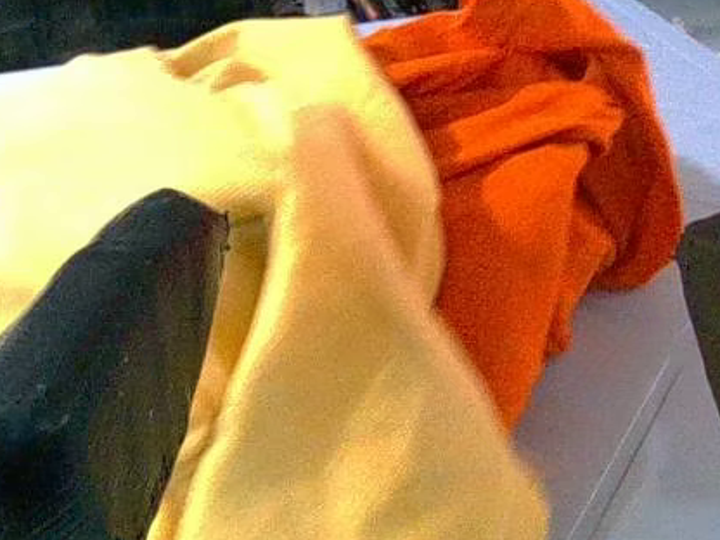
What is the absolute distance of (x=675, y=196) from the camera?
0.809 feet

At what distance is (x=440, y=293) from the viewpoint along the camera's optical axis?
20.8cm

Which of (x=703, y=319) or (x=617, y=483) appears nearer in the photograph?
(x=703, y=319)

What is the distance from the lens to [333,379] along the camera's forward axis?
0.405 feet

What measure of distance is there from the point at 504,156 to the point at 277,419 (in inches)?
5.19

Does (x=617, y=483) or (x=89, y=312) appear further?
(x=617, y=483)

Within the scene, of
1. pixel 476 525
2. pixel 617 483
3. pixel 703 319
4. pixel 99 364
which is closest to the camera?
pixel 99 364

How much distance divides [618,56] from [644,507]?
0.474 feet

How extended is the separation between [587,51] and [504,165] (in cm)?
5.9

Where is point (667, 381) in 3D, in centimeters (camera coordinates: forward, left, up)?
(24.1, -10.5, -3.8)

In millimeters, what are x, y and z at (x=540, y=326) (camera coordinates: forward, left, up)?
(210, -54, -16)

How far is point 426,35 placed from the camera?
260 millimetres

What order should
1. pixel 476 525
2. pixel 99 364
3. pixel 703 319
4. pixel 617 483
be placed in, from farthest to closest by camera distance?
pixel 617 483, pixel 476 525, pixel 703 319, pixel 99 364

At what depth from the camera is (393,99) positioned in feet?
0.643

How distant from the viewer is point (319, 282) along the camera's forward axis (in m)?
0.120

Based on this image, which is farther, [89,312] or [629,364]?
[629,364]

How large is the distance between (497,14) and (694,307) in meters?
0.174

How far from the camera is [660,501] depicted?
20.4cm

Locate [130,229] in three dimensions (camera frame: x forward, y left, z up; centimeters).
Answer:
(8.4, 2.7, 0.5)

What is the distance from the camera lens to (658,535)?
0.196m

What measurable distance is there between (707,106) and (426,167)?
1.056 ft

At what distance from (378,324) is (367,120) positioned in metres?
0.081

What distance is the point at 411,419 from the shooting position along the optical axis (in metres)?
0.125
